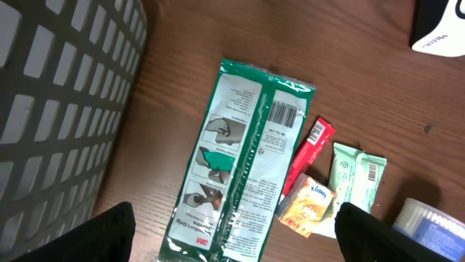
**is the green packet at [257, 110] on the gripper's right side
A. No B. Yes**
B

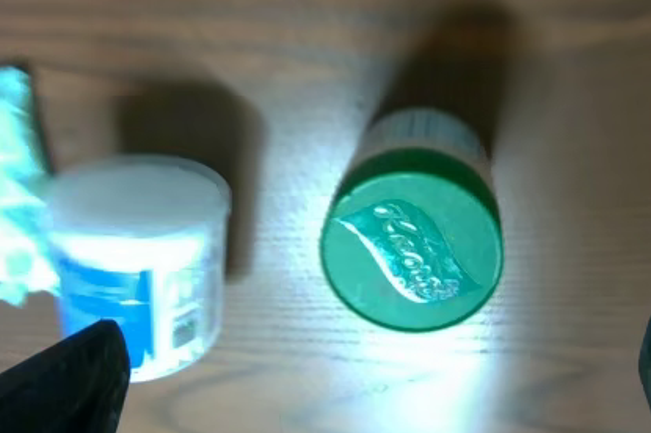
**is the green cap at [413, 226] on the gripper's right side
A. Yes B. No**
A

